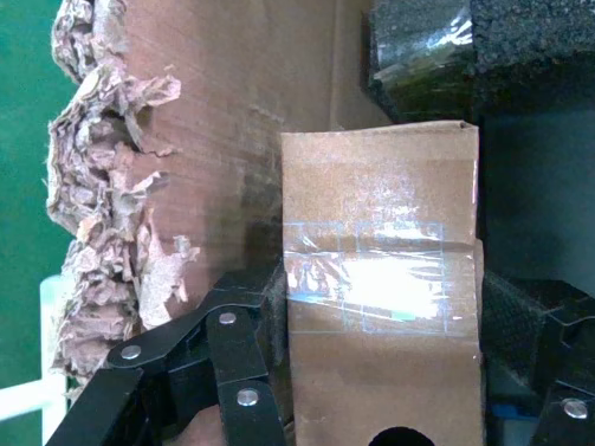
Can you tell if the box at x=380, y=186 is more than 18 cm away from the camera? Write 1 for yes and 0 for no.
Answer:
0
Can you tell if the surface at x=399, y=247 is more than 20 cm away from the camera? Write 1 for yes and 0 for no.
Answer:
0
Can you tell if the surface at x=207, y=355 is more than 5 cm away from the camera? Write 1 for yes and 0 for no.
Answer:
1
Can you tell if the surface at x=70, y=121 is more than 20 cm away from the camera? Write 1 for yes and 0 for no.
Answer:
0
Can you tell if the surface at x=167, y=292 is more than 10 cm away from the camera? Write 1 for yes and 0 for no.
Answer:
1
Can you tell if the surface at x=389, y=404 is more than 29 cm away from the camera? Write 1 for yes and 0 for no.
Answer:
0
